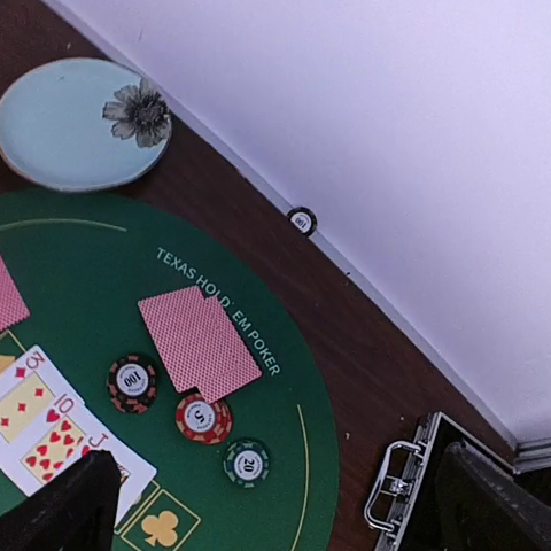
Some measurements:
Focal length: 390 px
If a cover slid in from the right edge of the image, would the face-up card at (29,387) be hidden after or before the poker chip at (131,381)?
After
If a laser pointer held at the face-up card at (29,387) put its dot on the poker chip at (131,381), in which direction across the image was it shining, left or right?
Right
